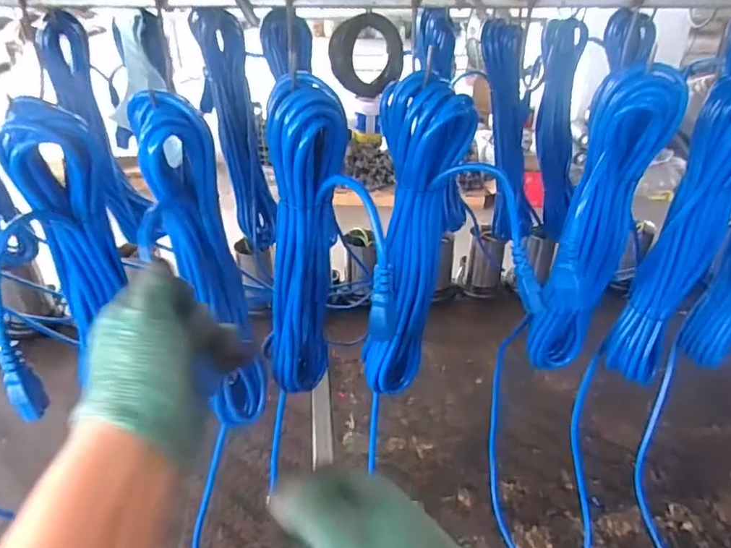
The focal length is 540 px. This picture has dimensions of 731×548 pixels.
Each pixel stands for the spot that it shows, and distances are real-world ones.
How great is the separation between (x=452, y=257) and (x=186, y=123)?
1.015 metres

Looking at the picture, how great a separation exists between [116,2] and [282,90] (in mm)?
149

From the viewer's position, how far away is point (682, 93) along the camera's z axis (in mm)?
434

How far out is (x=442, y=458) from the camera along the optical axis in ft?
3.108

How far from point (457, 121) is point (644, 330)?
348 millimetres

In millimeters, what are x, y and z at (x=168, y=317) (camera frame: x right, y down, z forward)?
(-121, 27, 338)

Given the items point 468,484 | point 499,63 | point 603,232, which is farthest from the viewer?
point 468,484

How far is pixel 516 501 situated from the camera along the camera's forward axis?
2.863 ft

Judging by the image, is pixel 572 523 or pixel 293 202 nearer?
pixel 293 202

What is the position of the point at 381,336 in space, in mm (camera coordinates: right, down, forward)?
(13, 51, 439)

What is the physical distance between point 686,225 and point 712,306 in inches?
6.13

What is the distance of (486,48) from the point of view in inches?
31.38

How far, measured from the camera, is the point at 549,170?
2.879ft

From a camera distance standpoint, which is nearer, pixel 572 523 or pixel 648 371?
pixel 648 371

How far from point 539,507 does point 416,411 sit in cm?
28.3

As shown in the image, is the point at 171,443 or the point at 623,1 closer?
the point at 171,443

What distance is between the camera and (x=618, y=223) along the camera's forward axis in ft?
1.736

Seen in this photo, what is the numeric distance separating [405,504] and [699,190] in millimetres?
429

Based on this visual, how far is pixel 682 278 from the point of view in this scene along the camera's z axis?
1.902 ft

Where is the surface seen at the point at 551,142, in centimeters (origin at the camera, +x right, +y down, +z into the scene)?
(30.3, -21.5, 86.4)

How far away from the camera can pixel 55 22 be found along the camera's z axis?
739mm

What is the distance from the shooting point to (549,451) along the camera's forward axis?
37.17 inches

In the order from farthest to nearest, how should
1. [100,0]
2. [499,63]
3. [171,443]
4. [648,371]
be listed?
1. [499,63]
2. [648,371]
3. [100,0]
4. [171,443]
